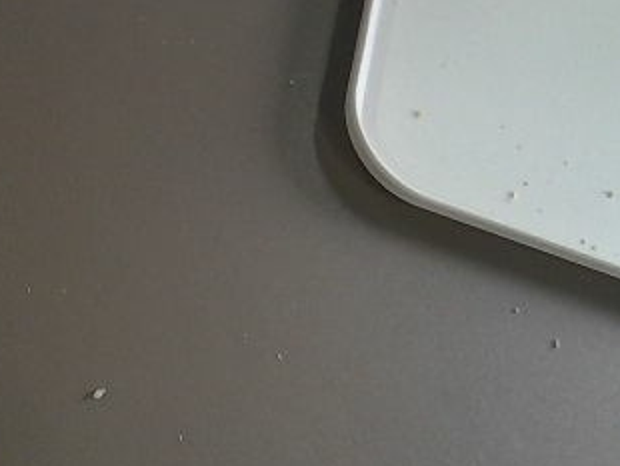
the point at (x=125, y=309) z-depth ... 0.284 meters
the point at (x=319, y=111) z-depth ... 0.340 meters
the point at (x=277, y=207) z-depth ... 0.319 meters
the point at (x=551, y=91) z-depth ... 0.386 meters
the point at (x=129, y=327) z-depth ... 0.283 meters
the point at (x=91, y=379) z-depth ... 0.272 meters
